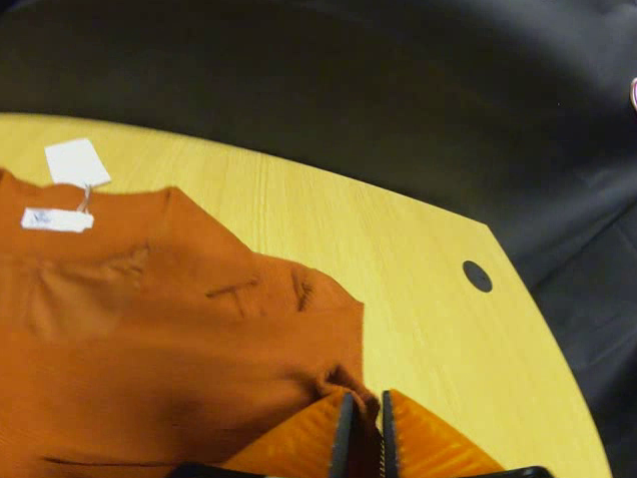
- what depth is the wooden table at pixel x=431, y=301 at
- 26.1 cm
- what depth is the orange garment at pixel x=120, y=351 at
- 12.6 cm
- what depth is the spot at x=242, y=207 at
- 24.8 cm
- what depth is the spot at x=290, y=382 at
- 15.0 cm
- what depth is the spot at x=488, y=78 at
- 24.1 cm
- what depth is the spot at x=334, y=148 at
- 31.5 cm
